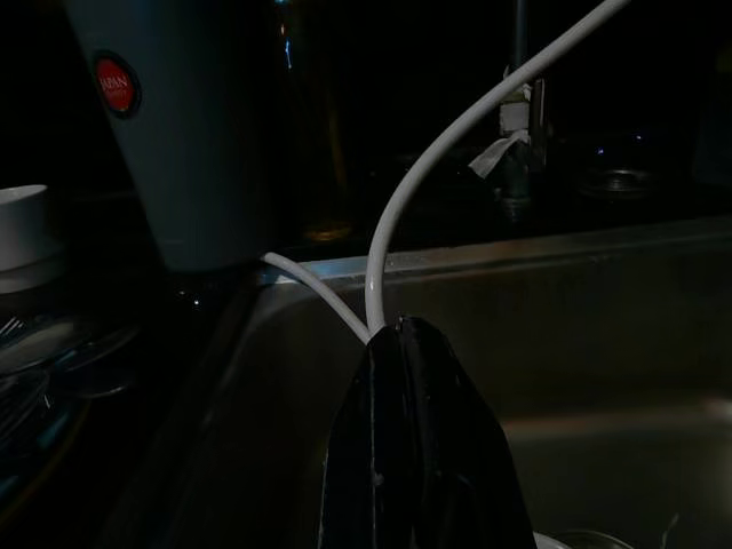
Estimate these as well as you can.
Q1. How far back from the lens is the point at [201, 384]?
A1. The camera is 286 millimeters from the point at [201, 384].

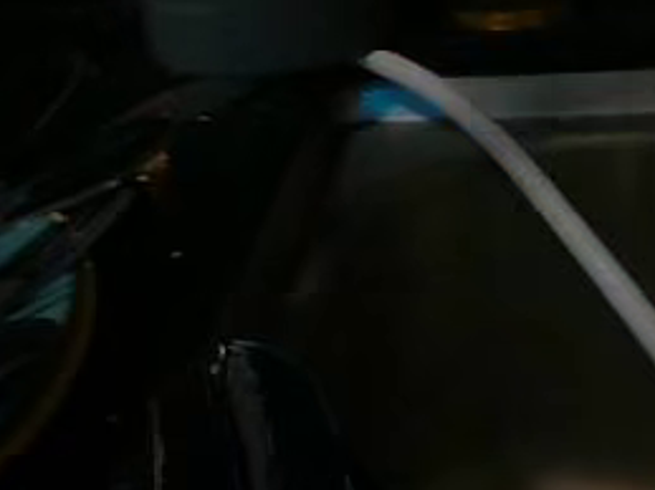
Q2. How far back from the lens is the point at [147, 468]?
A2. The camera is 82 millimeters from the point at [147, 468].

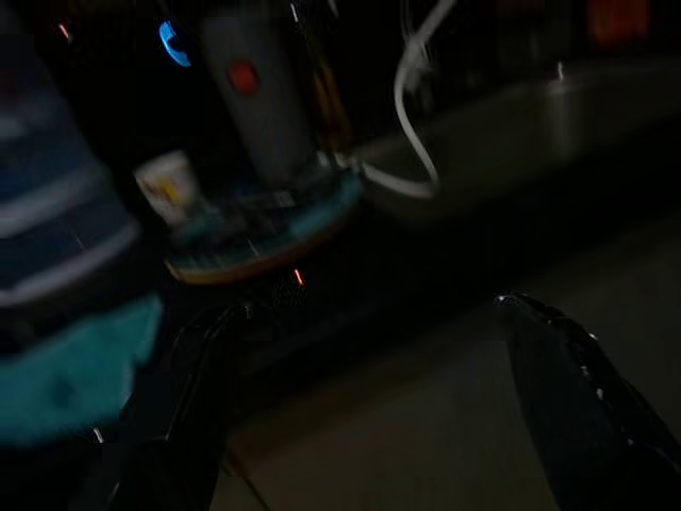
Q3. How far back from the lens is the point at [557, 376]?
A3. The camera is 81 millimeters from the point at [557, 376].

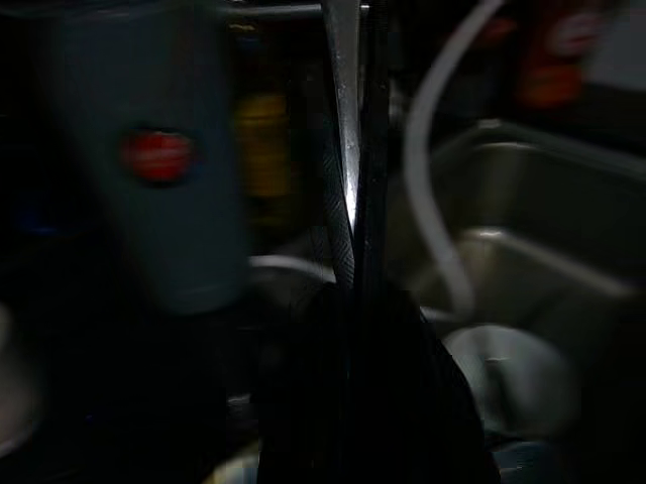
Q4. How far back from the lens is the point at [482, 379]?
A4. The camera is 514 millimeters from the point at [482, 379].

